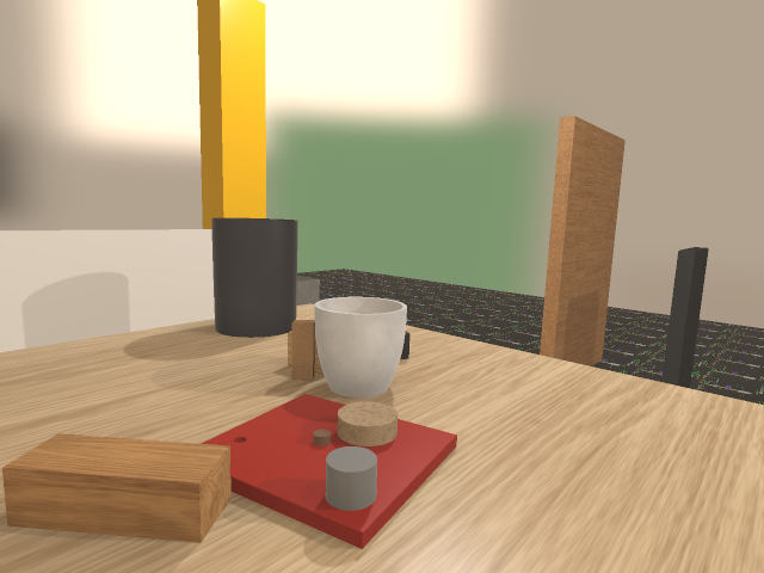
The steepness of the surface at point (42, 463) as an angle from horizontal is 1 deg.
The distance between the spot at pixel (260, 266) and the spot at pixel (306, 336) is 20 centimetres.
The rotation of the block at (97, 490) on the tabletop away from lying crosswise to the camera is 5 deg.
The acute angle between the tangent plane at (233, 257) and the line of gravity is 1 deg.
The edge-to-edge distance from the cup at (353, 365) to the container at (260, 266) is 19 centimetres.
